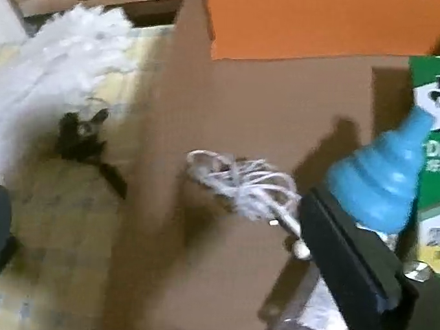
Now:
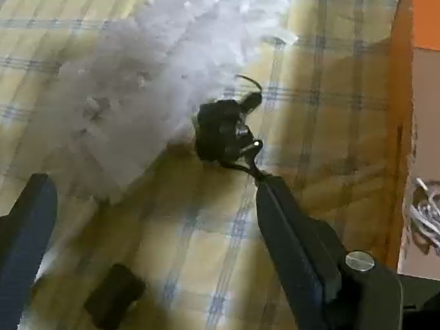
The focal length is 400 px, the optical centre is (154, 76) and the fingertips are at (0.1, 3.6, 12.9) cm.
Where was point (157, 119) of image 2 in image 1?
[24, 131]
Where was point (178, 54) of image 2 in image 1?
[39, 86]
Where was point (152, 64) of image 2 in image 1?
[20, 96]
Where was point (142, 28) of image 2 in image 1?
[14, 72]
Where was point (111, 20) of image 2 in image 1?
[0, 68]
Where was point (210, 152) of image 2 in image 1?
[69, 153]
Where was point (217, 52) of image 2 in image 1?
[68, 82]
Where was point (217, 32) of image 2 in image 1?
[68, 67]
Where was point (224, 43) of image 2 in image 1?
[73, 75]
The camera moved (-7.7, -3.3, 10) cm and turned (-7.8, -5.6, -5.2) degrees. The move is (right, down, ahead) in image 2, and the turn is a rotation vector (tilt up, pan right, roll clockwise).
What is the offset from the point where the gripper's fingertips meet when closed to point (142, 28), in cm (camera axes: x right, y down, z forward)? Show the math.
Match in image 1: (14, 72)
Lens distortion: too large to triangulate
Estimated depth: about 24.5 cm
Right of the camera = (x - centre x) * depth / focal length = (142 - 154) * 24.5 / 400 = -0.7 cm
Down from the camera = (y - centre y) * depth / focal length = (28 - 76) * 24.5 / 400 = -2.9 cm
Offset = (right, down, depth) - fingertips = (-0.7, -2.9, 24.5) - (0.1, 3.6, 12.9) = (-0.8, -6.5, 11.6) cm
Between the fingers? no
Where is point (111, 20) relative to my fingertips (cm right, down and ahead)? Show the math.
Match in image 1: (0, 68)
Lens distortion: too large to triangulate
Estimated depth: about 33.8 cm
Right of the camera = (x - centre x) * depth / focal length = (111 - 154) * 33.8 / 400 = -3.6 cm
Down from the camera = (y - centre y) * depth / focal length = (20 - 76) * 33.8 / 400 = -4.7 cm
Offset = (right, down, depth) - fingertips = (-3.6, -4.7, 33.8) - (0.1, 3.6, 12.9) = (-3.7, -8.3, 20.9) cm
Between the fingers? no
